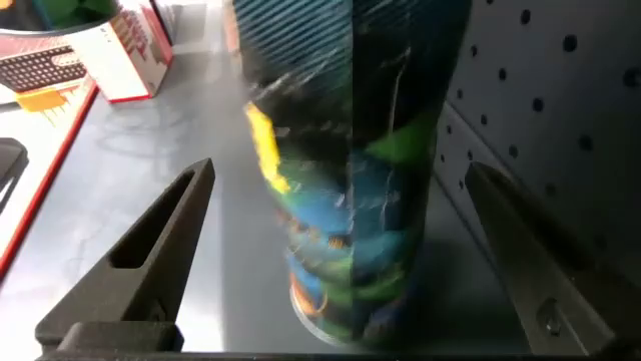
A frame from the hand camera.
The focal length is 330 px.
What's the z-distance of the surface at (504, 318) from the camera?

Depth: 16.9 cm.

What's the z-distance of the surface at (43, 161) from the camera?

Depth: 27.2 cm.

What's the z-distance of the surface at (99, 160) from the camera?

Depth: 26.7 cm.

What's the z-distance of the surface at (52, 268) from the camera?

Depth: 20.3 cm.

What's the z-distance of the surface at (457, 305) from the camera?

Depth: 17.7 cm.

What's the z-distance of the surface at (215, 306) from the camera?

Depth: 18.0 cm.

